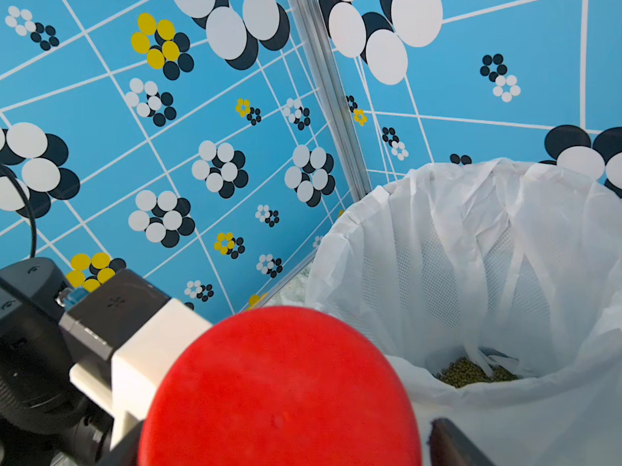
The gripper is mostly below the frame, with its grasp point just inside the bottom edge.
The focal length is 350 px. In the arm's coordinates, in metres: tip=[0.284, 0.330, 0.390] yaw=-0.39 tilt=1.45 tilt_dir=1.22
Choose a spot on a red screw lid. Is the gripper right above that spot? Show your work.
Red screw lid: pixel (278, 438)
Going straight down, the gripper lands at: (286, 439)
Gap right in the picture ≈ 0.006 m (measured parallel to the ground, though from here the point appears left of the landing spot)
Gap up in the picture ≈ -0.012 m
Picture right, in the arm's axes = (cos(yaw), sin(yaw)) = (cos(-0.39), sin(-0.39)) = (0.925, -0.380)
Picture up, in the arm's axes = (-sin(yaw), cos(yaw)) = (0.380, 0.925)
Move = gap right × picture right + gap up × picture up = 0.006 × (0.925, -0.380) + (-0.012) × (0.380, 0.925) = (0.001, -0.013) m
Target = tip + move = (0.284, 0.330) + (0.001, -0.013) = (0.285, 0.317) m
Length of the move = √(0.001² + (-0.013)²) = 0.013 m
Lined up (within 0.02 m)? 0.013 < 0.02, so yes
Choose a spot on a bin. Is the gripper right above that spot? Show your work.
Bin: pixel (495, 237)
Going straight down, the gripper lands at: (286, 439)
Gap right in the picture ≈ 0.162 m
Gap up in the picture ≈ 0.246 m
Picture right, in the arm's axes = (cos(yaw), sin(yaw)) = (cos(-0.39), sin(-0.39)) = (0.925, -0.380)
Picture up, in the arm's axes = (-sin(yaw), cos(yaw)) = (0.380, 0.925)
Move = gap right × picture right + gap up × picture up = 0.162 × (0.925, -0.380) + 0.246 × (0.380, 0.925) = (0.243, 0.166) m
Target = tip + move = (0.284, 0.330) + (0.243, 0.166) = (0.527, 0.496) m
Length of the move = √(0.243² + 0.166²) = 0.294 m
Lined up (within 0.02 m)? 0.294 ≥ 0.02, so no
